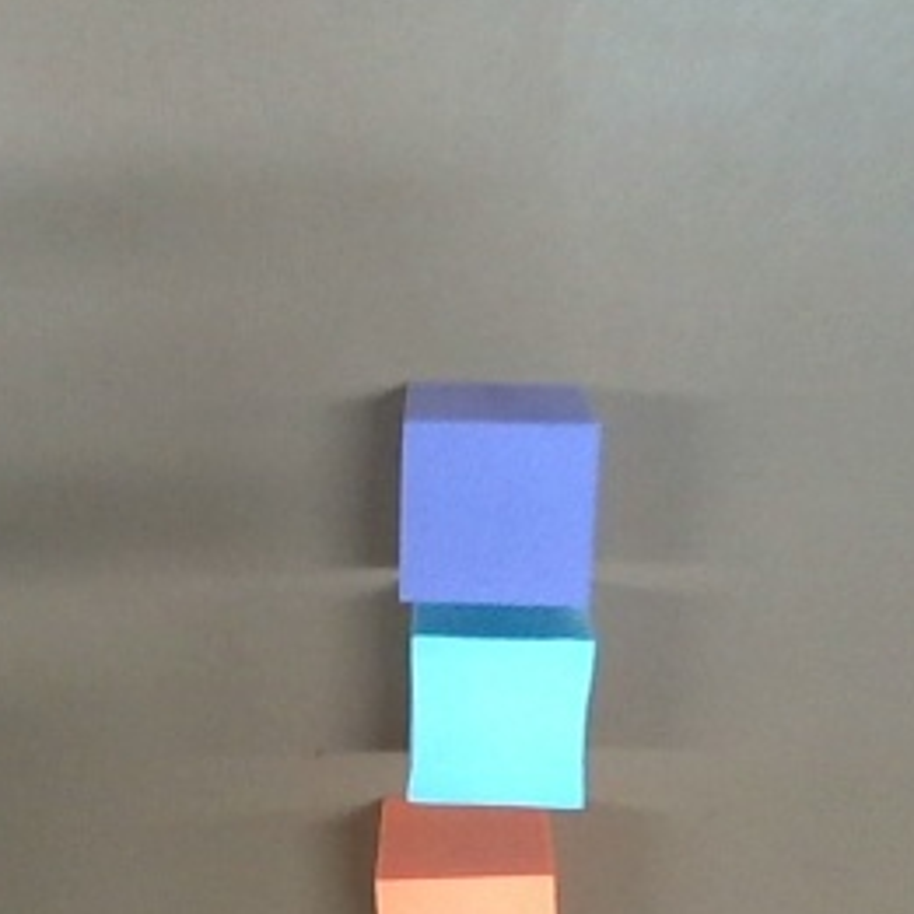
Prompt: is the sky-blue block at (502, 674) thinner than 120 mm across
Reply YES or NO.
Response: YES

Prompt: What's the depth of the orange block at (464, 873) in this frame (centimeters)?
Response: 46.7 cm

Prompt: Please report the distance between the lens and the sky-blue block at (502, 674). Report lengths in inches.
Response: 17.3 in

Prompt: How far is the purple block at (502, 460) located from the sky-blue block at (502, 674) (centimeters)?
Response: 7.3 cm

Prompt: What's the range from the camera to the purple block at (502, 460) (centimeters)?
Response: 41.5 cm

